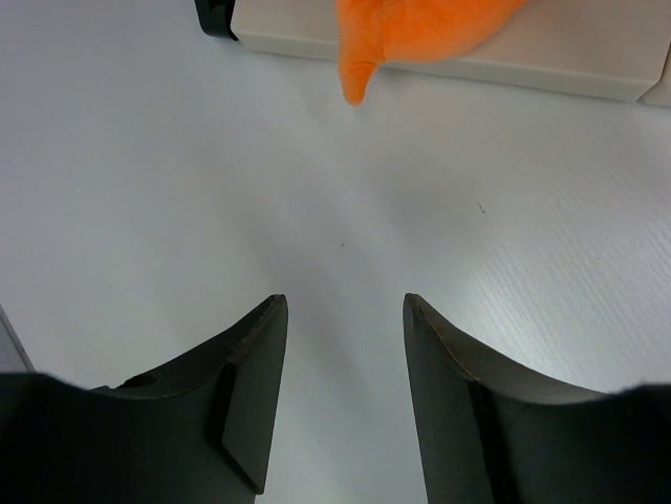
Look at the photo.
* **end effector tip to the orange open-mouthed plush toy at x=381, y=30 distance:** 122 millimetres.
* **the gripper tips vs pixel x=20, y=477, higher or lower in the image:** Higher.
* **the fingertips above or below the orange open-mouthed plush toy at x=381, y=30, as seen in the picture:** Below.
